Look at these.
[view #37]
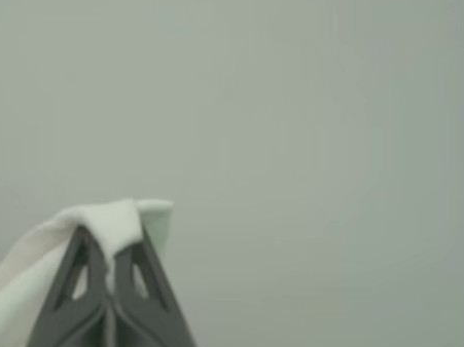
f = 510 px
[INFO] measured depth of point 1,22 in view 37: 48 cm
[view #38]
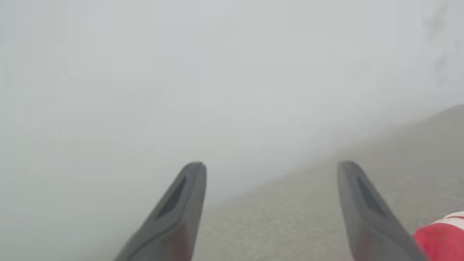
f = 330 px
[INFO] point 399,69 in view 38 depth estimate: 61 cm
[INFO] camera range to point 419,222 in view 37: 52 cm
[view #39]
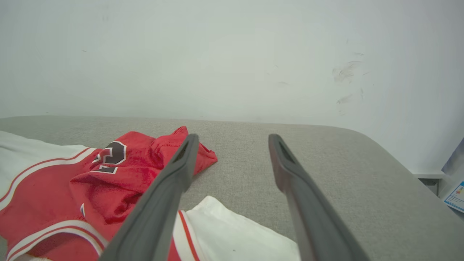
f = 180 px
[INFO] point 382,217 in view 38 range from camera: 7 cm
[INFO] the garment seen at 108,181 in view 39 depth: 21 cm
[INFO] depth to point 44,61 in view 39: 60 cm
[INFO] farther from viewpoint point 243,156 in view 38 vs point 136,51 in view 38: point 243,156 in view 38
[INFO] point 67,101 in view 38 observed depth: 49 cm
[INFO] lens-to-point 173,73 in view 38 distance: 51 cm
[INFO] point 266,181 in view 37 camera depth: 52 cm
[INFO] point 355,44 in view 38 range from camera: 57 cm
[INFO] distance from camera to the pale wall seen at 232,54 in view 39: 55 cm
